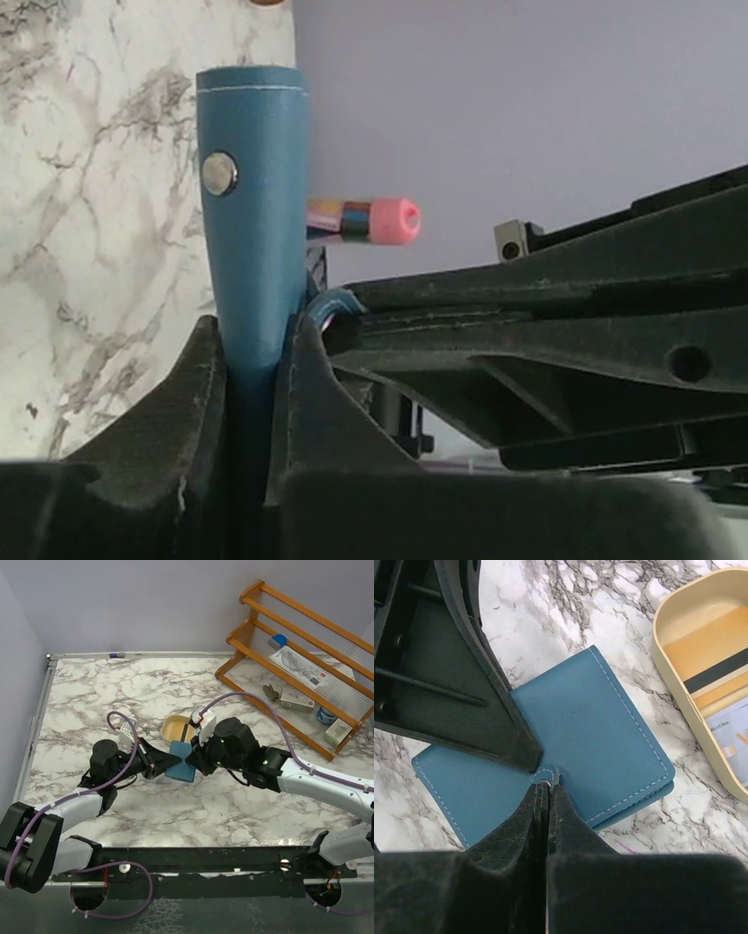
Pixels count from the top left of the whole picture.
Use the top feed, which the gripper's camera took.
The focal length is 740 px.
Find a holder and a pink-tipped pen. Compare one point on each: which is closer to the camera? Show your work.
Holder: pixel (253, 213), depth ≈ 11.2 cm
Pink-tipped pen: pixel (368, 220), depth ≈ 65.8 cm
Depths: 11.2 < 65.8
Closer to the camera: holder
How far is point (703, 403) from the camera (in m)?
0.175
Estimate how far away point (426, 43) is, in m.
0.753
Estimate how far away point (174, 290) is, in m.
0.469
